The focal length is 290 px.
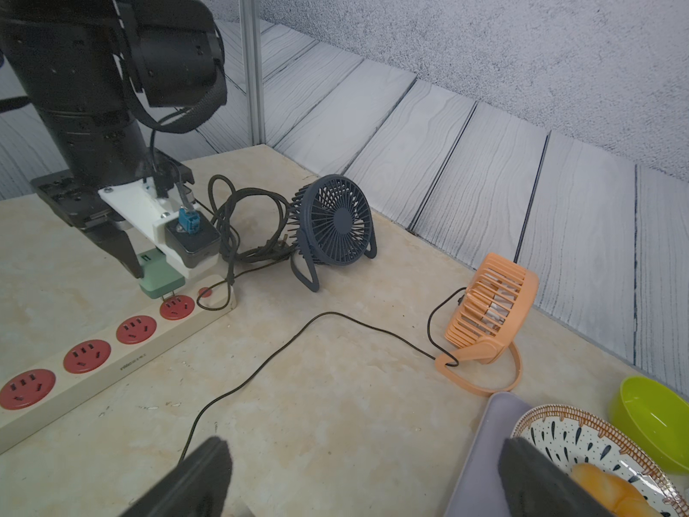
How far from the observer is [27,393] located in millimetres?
280

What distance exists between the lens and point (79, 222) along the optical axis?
24.6cm

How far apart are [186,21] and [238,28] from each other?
550 mm

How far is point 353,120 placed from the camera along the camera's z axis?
0.61 metres

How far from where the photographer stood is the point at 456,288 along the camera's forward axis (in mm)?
497

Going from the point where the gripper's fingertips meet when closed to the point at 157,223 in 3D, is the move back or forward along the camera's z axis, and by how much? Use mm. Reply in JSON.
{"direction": "forward", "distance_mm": 145}

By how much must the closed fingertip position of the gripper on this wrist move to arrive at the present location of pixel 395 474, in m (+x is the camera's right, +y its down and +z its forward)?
(0.044, 0.150, 0.191)

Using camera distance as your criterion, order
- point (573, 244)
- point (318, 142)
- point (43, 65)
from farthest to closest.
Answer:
point (318, 142), point (573, 244), point (43, 65)

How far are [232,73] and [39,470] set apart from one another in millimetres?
695

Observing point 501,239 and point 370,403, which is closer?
point 370,403

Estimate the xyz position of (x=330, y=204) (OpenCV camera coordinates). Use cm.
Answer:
(-1.7, -7.0, 42.5)

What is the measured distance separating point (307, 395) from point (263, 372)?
0.193ft

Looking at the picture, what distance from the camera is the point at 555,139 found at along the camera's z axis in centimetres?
41.4

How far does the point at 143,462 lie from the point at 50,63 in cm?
29.5

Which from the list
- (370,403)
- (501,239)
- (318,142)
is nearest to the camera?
(370,403)

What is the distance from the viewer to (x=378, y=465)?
0.944 ft

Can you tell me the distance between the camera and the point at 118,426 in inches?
11.50

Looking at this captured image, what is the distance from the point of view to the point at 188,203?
9.89 inches

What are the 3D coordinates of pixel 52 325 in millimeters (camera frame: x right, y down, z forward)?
(-337, 73, 361)

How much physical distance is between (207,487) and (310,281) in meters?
0.37

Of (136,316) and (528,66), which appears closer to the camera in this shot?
(136,316)

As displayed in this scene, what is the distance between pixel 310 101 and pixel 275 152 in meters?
0.16

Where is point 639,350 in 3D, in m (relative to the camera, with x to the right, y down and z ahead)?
(0.479, 0.138, 0.424)

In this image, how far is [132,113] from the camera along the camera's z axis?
236mm

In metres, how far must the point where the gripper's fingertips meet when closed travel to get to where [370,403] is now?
0.26

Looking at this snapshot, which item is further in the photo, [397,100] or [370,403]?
[397,100]

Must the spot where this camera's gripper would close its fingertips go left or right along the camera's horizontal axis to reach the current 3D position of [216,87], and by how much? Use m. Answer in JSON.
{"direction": "left", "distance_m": 0.105}
